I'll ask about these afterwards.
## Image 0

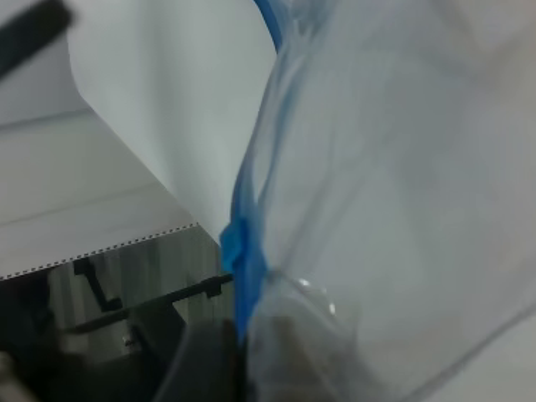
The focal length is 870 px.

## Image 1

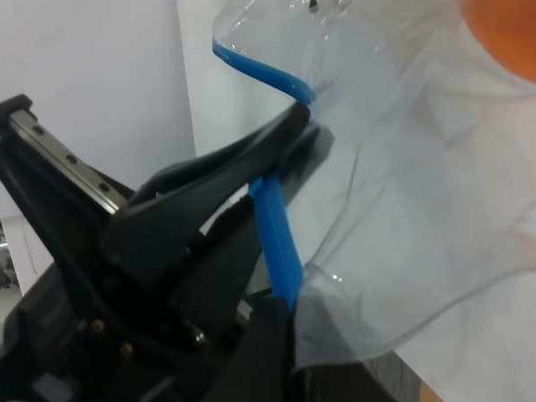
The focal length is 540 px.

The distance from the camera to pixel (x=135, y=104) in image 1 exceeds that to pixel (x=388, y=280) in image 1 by 46.4 centimeters.
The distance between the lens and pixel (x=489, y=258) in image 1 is 29.2 centimeters.
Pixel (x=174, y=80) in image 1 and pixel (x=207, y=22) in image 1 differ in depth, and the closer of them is pixel (x=207, y=22) in image 1.
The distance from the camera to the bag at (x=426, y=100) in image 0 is 35.2 centimeters.
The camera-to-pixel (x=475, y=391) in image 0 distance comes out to 36.4 centimeters.
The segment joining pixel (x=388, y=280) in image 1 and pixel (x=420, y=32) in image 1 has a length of 15.2 centimeters.
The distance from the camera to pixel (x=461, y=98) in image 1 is 28.5 centimeters.
